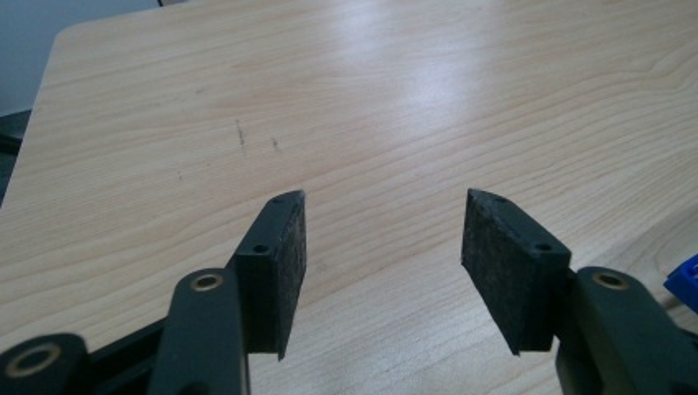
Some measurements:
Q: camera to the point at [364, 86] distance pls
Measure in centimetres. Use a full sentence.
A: Looking through the camera, the point at [364, 86] is about 27.9 centimetres away.
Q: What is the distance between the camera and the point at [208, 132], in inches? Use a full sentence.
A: The z-distance from the camera to the point at [208, 132] is 10.0 inches.
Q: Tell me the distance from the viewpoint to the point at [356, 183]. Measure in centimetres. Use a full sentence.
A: The point at [356, 183] appears at a camera distance of 21.3 centimetres.
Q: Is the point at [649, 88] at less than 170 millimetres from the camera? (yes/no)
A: No
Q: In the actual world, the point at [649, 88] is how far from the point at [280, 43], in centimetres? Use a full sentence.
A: The Euclidean distance from the point at [649, 88] to the point at [280, 43] measures 30.1 centimetres.
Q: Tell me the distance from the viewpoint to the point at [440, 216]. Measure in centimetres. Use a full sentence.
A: In this image, the depth of the point at [440, 216] is roughly 19.4 centimetres.
